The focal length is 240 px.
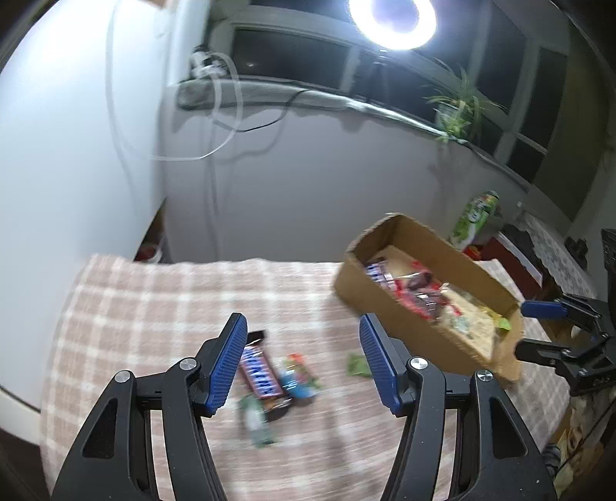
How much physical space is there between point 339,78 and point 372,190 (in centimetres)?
41.0

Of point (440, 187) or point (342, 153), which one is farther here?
point (440, 187)

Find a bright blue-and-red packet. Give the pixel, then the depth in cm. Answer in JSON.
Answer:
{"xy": [298, 380], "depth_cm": 17.2}

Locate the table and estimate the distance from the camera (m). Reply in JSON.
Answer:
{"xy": [154, 308], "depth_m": 0.211}

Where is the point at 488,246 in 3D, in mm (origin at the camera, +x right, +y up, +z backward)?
(707, 36, -702)

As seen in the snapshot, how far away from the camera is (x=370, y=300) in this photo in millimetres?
240

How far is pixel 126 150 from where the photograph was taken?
0.310 metres

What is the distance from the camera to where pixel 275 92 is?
0.463 metres

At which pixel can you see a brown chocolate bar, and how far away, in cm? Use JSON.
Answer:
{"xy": [260, 376], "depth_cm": 17.6}

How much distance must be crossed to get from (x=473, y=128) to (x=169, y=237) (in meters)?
1.060

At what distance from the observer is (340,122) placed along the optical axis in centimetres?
54.3

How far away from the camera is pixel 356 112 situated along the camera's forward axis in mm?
529

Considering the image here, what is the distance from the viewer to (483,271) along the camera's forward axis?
0.282 m

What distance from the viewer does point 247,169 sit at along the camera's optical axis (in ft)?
1.955

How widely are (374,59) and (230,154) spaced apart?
50.8 cm

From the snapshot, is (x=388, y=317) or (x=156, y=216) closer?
(x=388, y=317)

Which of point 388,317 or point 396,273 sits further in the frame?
point 396,273

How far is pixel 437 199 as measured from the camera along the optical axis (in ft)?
2.511

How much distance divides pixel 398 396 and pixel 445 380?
0.059 ft

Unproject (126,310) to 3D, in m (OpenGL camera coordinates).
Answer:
(-0.191, -0.058, -0.198)
